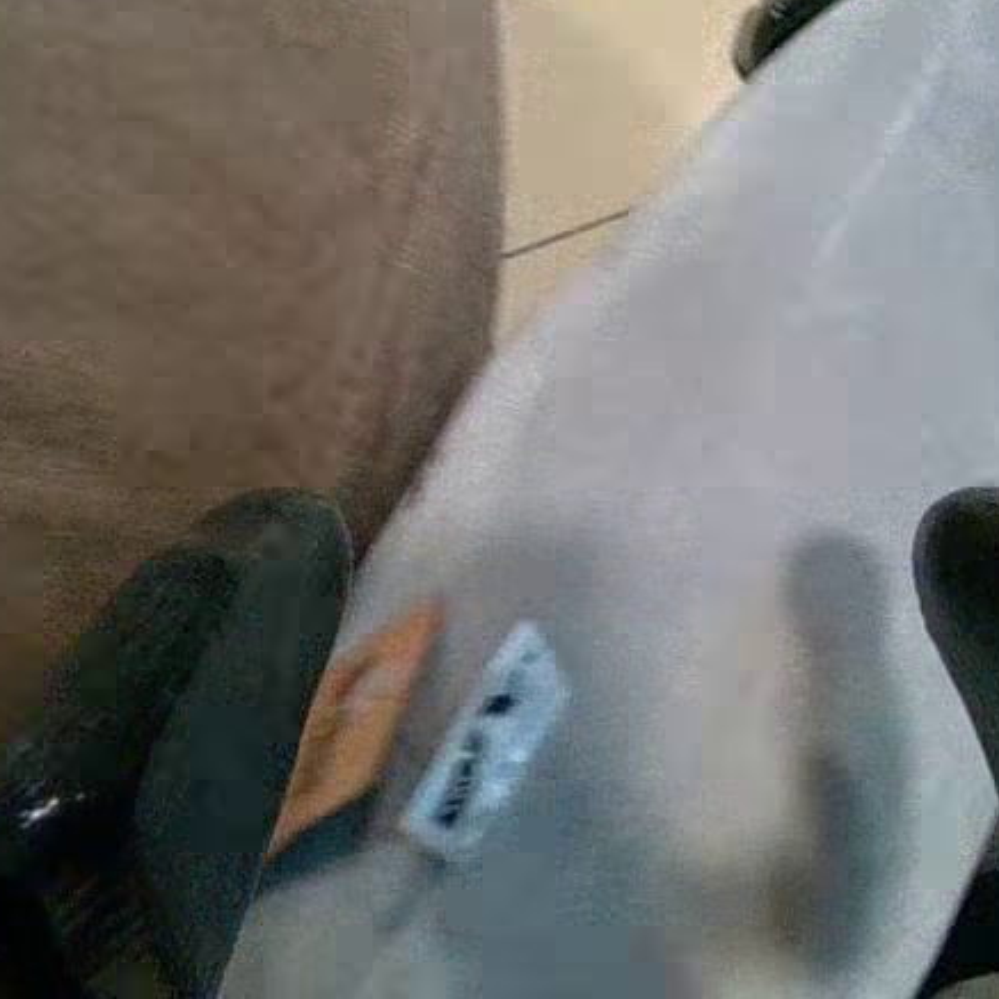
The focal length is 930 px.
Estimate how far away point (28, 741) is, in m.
0.06
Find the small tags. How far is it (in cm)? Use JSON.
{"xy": [456, 734], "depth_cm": 11.0}
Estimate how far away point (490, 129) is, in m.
0.17
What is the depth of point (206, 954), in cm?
7.0
